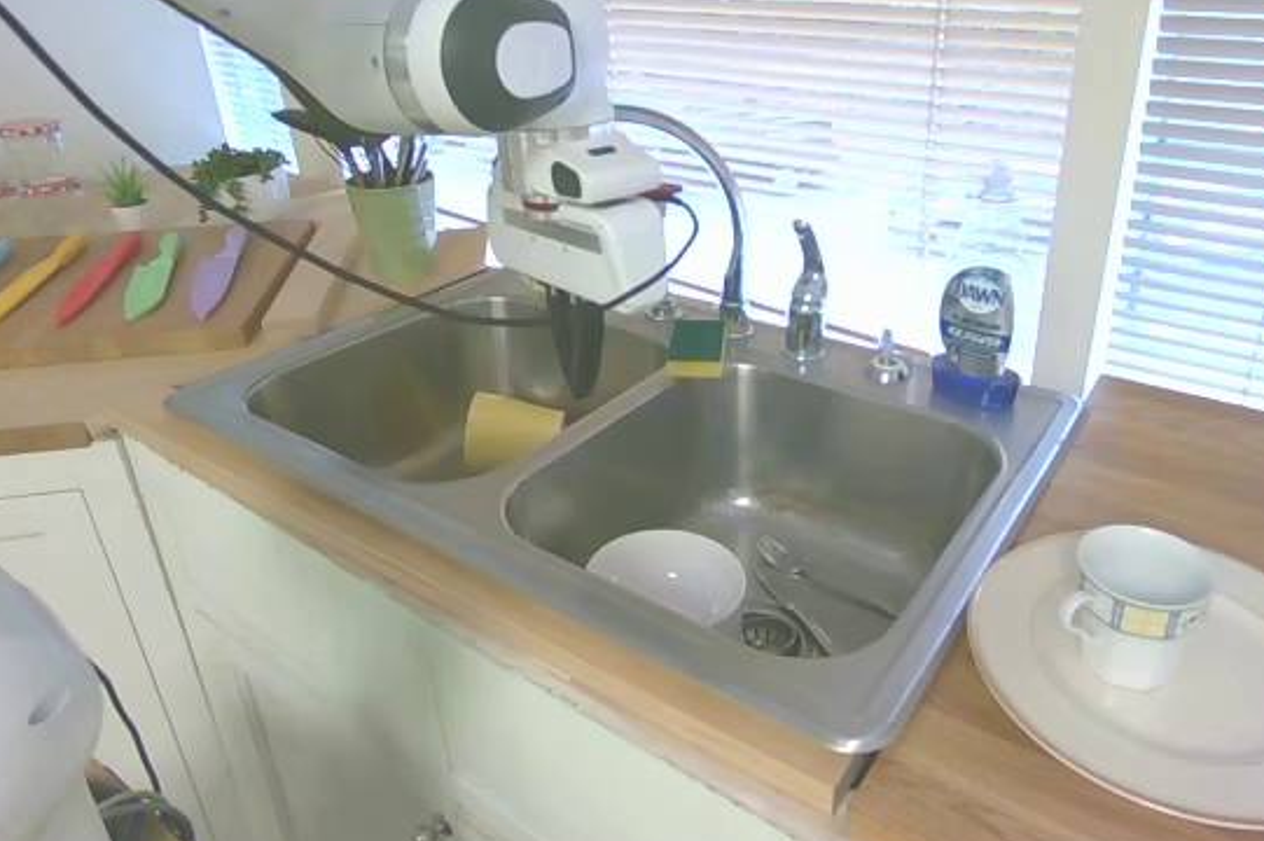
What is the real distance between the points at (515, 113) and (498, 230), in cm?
20.6
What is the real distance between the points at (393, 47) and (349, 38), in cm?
4.2
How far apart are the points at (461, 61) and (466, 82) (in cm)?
1.2
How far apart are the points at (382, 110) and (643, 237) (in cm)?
18.7
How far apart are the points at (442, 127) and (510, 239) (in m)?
0.183
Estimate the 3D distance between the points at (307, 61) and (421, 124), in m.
0.083
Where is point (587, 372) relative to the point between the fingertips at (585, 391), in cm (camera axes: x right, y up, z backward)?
0.4, 1.6, 1.7
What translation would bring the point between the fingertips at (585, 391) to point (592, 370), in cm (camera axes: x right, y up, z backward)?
0.8, 1.8, 1.5
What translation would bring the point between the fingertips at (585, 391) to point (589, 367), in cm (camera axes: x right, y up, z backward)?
0.6, 2.0, 1.7
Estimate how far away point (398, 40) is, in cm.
54.9
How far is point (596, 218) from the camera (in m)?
0.624
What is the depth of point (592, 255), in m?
0.657
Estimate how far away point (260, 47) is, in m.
0.556
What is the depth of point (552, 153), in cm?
63.7
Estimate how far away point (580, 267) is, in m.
0.674
